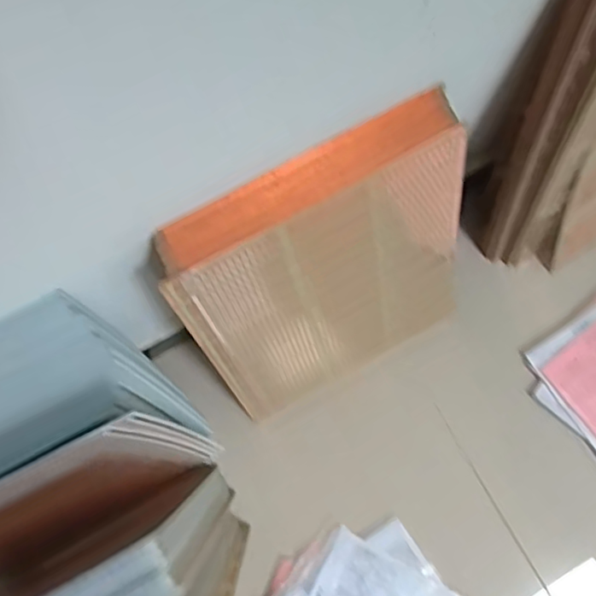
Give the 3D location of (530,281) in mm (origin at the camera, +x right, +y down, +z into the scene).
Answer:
(383, -27, 1005)

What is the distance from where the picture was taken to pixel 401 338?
3.301ft

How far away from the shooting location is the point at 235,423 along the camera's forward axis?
966 mm

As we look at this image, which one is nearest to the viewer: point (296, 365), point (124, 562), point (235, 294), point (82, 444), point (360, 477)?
point (124, 562)

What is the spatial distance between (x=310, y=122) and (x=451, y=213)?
214 mm

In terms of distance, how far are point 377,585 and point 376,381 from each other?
0.30 m

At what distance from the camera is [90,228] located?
0.61 metres

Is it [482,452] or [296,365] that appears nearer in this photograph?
[296,365]

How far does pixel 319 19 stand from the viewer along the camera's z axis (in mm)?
588

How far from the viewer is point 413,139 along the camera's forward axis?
2.027 ft

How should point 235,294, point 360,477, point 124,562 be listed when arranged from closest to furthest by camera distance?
1. point 124,562
2. point 235,294
3. point 360,477

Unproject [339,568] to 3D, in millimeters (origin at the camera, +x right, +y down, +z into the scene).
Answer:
(62, 402, 907)

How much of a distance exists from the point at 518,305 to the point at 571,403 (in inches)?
6.76

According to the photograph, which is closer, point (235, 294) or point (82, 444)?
point (82, 444)

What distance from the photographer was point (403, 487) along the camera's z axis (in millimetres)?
927

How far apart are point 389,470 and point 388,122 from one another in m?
0.55

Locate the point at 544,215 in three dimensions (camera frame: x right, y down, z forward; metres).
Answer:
(0.359, -0.120, 0.890)

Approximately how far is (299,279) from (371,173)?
14.0cm

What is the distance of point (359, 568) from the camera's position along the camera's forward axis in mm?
906

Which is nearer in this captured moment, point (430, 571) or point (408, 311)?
point (430, 571)

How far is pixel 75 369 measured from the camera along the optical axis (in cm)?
58.6

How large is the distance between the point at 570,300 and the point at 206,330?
62.3 centimetres

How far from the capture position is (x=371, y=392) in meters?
0.96
